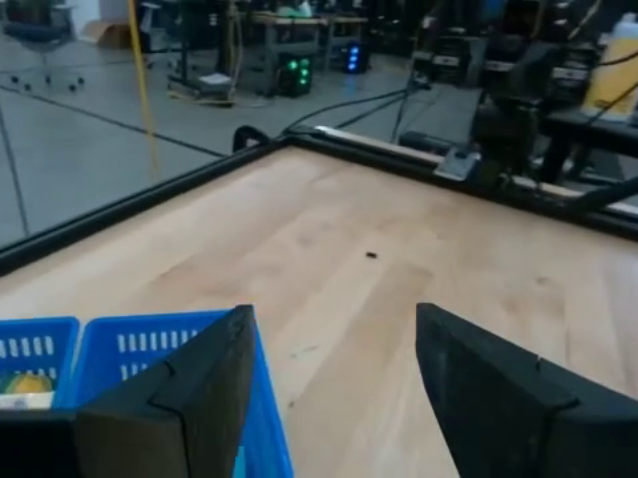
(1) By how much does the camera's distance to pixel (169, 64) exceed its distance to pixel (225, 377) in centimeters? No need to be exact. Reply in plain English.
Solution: The depth of pixel (169, 64) exceeds that of pixel (225, 377) by 527 centimetres.
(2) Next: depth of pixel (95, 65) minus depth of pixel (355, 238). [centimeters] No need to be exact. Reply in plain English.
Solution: Relative to pixel (355, 238), pixel (95, 65) is further back by 452 centimetres.
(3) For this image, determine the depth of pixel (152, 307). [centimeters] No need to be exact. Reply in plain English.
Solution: Seen from the camera, pixel (152, 307) lies at a depth of 38 centimetres.
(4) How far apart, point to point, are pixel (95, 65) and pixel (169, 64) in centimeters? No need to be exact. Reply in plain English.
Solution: The distance of pixel (95, 65) from pixel (169, 64) is about 88 centimetres.
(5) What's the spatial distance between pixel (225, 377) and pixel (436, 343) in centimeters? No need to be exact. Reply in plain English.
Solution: The segment joining pixel (225, 377) and pixel (436, 343) has a length of 5 centimetres.
